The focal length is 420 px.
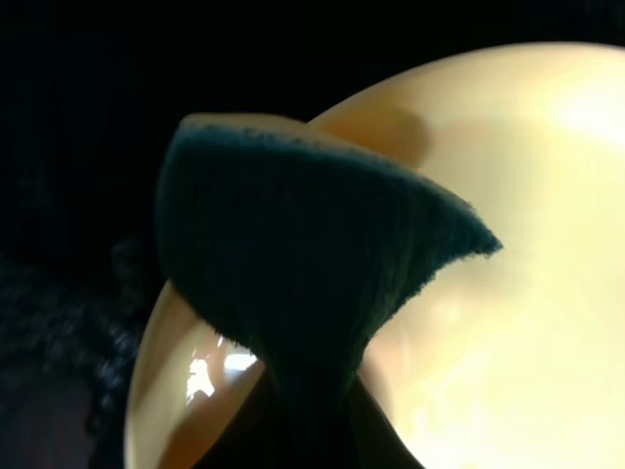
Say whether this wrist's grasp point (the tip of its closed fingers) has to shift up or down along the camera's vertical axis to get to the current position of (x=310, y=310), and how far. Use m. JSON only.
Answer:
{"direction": "up", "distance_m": 0.018}

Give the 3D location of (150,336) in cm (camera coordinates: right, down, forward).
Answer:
(-3.8, 2.4, 9.9)

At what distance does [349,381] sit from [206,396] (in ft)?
0.13

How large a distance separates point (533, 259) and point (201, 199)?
3.36 inches

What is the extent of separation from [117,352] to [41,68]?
0.227 feet

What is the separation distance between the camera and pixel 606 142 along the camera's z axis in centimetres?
10.4

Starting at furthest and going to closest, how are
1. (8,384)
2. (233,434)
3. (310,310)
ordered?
(8,384), (310,310), (233,434)

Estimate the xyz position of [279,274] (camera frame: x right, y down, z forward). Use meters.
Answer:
(-0.007, 0.008, 0.087)

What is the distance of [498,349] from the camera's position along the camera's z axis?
4.57 inches

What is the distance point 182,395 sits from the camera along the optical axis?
4.06 inches

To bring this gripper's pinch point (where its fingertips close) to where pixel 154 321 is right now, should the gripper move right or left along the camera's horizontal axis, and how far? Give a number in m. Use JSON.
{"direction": "left", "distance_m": 0.036}

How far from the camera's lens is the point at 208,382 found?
103 millimetres

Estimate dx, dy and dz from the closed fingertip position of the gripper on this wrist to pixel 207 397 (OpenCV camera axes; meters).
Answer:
(-0.024, 0.007, 0.008)

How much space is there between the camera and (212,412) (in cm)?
10.5

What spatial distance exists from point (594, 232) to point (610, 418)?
6.1cm

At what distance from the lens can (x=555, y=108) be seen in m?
0.10

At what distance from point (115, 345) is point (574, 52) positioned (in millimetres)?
132

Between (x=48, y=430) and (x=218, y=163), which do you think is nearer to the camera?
(x=218, y=163)

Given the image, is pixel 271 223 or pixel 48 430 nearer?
pixel 271 223

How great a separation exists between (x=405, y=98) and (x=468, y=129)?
1.7 cm

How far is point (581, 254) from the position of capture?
11.2 centimetres

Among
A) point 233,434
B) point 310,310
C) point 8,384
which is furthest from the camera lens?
point 8,384

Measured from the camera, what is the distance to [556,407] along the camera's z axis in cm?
12.4

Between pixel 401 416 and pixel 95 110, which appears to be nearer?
pixel 95 110

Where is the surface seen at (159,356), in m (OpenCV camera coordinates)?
(-0.037, 0.029, 0.100)

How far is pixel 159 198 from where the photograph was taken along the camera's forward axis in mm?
96

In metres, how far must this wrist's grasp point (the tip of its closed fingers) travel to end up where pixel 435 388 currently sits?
0.04
